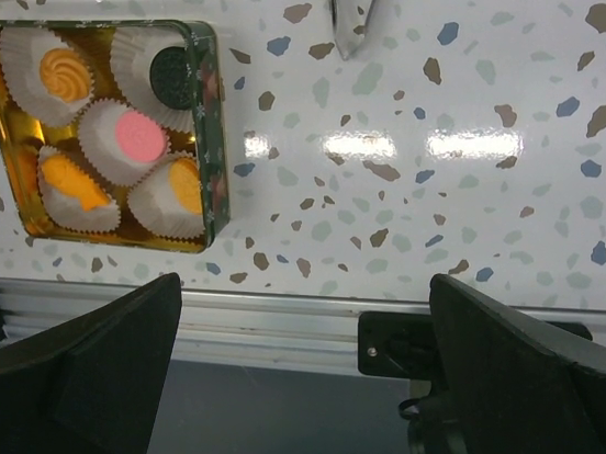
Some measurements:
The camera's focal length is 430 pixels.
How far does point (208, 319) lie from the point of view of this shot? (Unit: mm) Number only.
443
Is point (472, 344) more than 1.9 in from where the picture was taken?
yes
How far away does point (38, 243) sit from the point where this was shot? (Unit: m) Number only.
0.445
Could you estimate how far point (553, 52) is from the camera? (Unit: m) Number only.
0.291
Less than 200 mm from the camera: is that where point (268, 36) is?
no
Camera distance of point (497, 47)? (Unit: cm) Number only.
29.6
